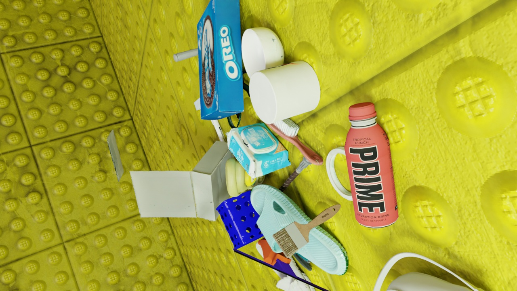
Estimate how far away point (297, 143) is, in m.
0.704
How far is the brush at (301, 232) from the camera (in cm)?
65.4
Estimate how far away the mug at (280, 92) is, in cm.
66.1
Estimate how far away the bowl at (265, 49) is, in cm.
70.1
